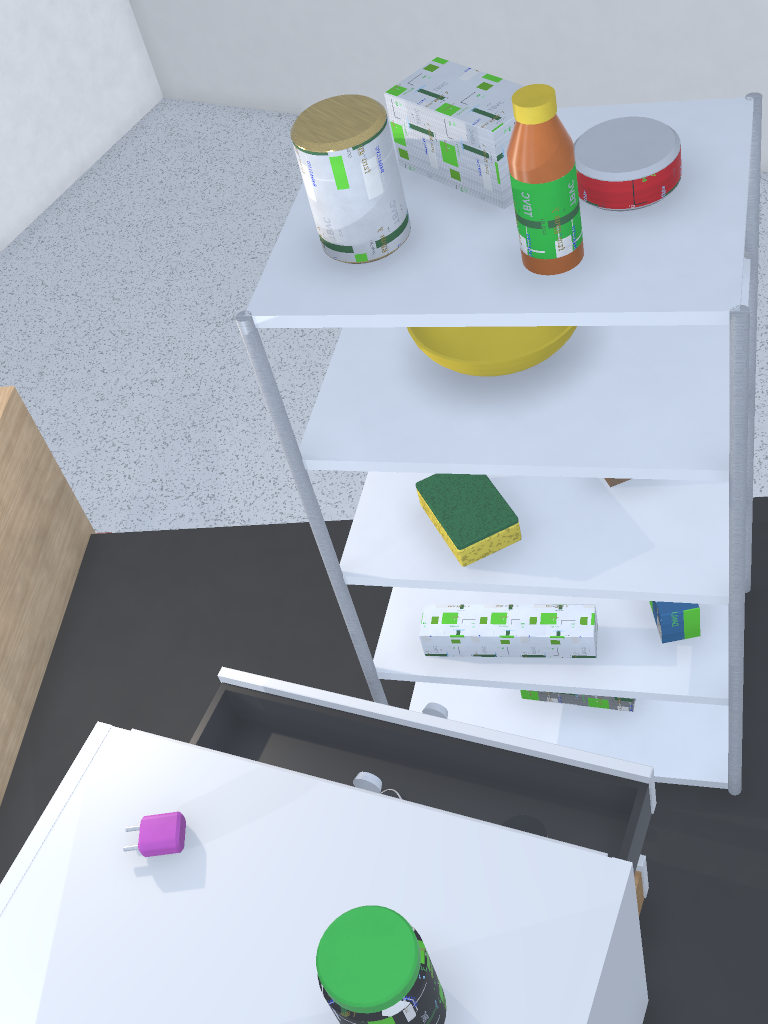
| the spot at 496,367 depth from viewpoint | 1.08 m |
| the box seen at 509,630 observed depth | 1.30 m |
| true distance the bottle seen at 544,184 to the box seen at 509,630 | 0.54 m |
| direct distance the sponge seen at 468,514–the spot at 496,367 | 0.18 m |
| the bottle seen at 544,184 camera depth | 0.89 m |
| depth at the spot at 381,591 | 1.64 m |
